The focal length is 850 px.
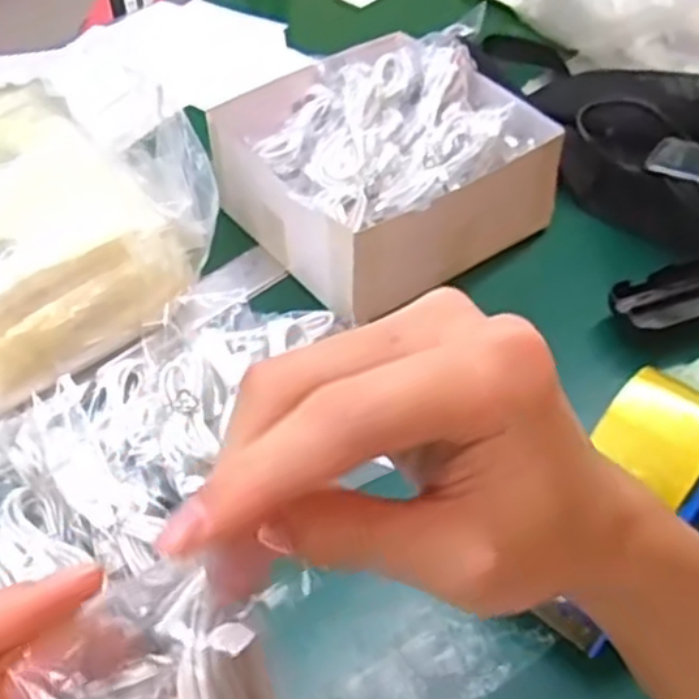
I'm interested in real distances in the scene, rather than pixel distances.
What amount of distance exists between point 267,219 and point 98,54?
1.284 feet

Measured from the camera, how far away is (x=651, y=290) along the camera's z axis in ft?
2.195

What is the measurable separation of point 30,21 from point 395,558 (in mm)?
1241

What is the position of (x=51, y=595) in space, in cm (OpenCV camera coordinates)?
(-6.1, 5.0, 16.7)

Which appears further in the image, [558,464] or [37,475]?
[37,475]

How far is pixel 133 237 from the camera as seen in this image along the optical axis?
57.1 cm

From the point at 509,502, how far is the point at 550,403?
2.5 centimetres

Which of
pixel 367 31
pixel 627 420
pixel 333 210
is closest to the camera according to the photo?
pixel 627 420

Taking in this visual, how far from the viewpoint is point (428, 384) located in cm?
18.0

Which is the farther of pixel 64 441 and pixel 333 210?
pixel 333 210

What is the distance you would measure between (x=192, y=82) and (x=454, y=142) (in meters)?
0.351

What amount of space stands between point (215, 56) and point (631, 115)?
42.6 cm

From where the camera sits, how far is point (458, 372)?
0.600 feet

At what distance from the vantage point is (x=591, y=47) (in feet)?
3.001

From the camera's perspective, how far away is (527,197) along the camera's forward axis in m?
0.688

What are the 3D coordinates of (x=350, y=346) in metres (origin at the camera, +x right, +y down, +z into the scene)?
(0.000, -0.001, 0.198)

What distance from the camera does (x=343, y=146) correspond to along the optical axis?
2.109ft

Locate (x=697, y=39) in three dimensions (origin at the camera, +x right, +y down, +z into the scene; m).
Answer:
(0.330, -0.295, 0.872)

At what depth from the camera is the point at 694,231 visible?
0.669m

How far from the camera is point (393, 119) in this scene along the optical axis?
69.8 cm

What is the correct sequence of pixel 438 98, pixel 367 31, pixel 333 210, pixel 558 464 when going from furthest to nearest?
pixel 367 31 → pixel 438 98 → pixel 333 210 → pixel 558 464

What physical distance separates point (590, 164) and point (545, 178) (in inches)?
3.31
